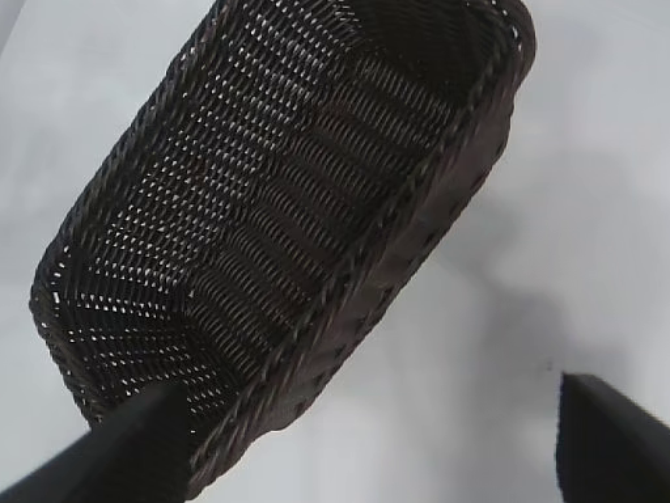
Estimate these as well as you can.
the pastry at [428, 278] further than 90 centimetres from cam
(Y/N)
Not in this picture
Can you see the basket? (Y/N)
Y
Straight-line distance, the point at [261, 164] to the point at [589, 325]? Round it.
Around 22 centimetres
